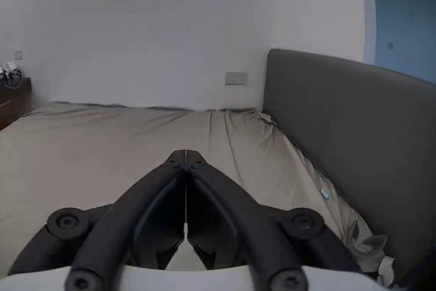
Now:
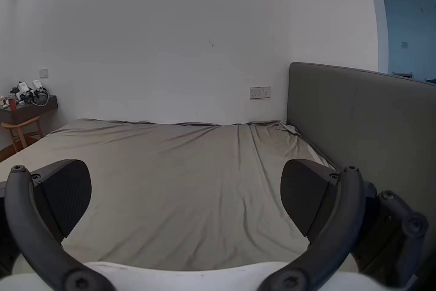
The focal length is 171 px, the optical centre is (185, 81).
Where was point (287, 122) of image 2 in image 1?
[263, 110]
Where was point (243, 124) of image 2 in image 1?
[217, 110]
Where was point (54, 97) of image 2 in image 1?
[28, 79]
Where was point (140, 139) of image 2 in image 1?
[109, 122]
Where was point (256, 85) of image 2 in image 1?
[232, 70]
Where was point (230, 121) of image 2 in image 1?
[203, 106]
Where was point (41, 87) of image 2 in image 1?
[15, 69]
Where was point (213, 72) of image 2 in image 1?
[188, 55]
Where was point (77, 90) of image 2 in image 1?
[50, 71]
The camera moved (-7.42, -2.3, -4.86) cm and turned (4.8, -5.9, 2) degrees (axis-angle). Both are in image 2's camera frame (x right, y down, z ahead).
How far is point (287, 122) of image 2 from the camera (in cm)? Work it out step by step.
In image 1: (263, 110)
Lens distortion: too large to triangulate
Depth: about 122.2 cm
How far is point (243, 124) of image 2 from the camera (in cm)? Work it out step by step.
In image 1: (217, 110)
Lens distortion: small
Without the rotation = (217, 110) rotated by (-4.8, 5.9, -2) degrees = (238, 124)
Parallax in x = 238 - 243 = -5 px, too small to triangulate
Depth: about 133.3 cm
